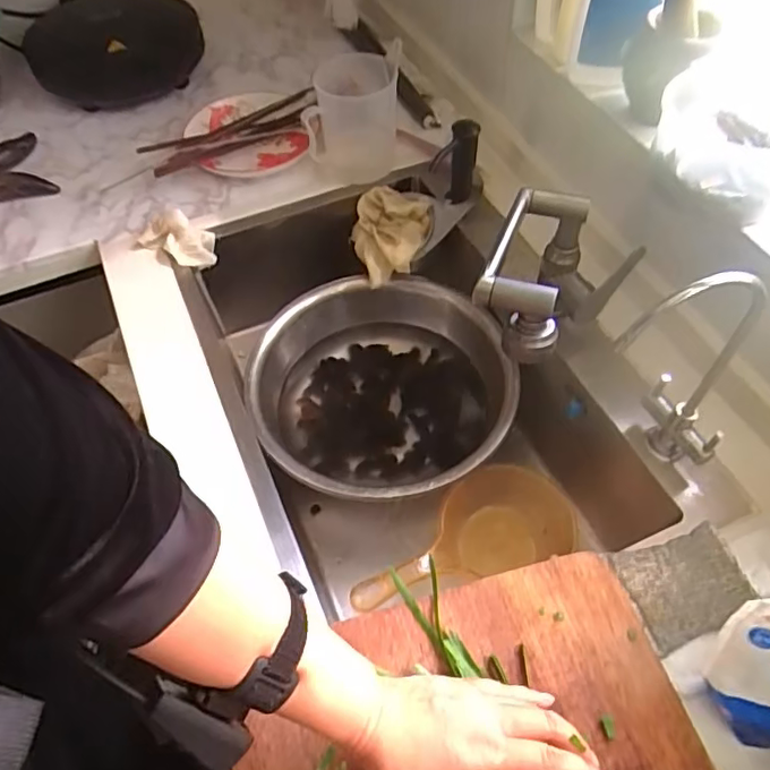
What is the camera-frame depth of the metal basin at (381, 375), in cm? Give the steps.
Edge pixels: (246, 387), (519, 387)
Physical span across the view ≈ 37.1 cm
Apparent span = 519 - 246 = 273 px
Focal length ≈ 630 px
Depth = focal length · physical span / apparent span = 630 · 37.1 / 273 = 85.6 cm
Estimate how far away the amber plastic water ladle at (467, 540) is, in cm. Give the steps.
Edge pixels: (349, 595), (578, 527)
Physical span across the view ≈ 28.9 cm
Apparent span = √((578 - 349)² + (595 - 527)²) = 239 px
Depth = focal length · physical span / apparent span = 630 · 28.9 / 239 = 76.2 cm
